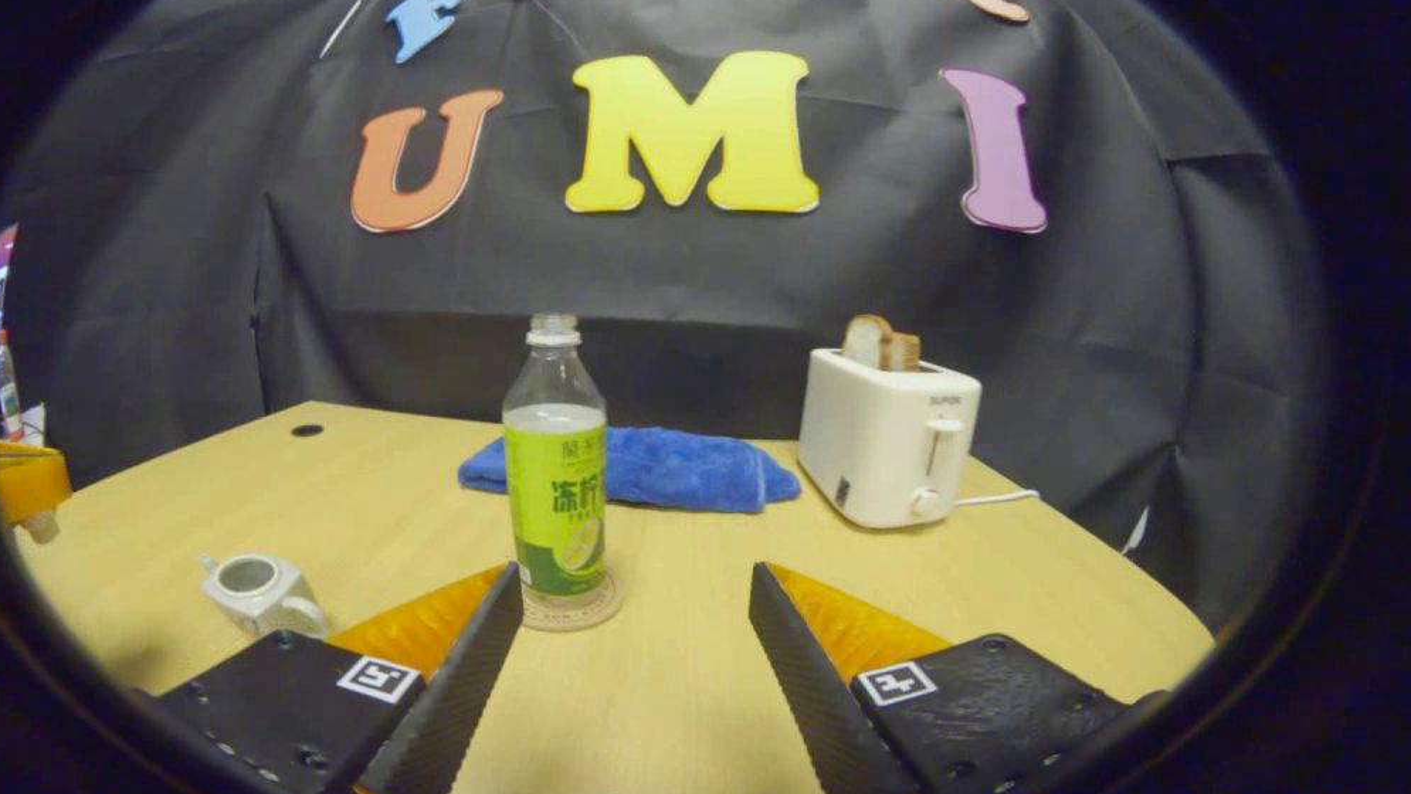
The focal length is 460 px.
Quick check: width of the bottle near column 549, row 404?
around 56 mm
